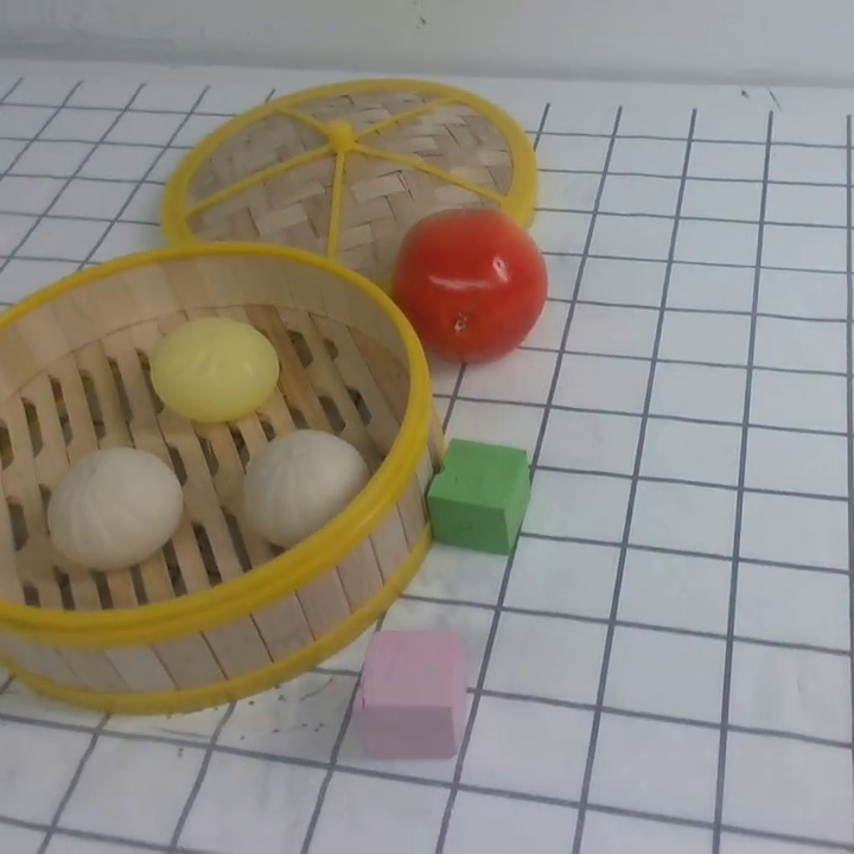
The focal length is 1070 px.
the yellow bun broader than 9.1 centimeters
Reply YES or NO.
NO.

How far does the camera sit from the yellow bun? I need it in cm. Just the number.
48.2

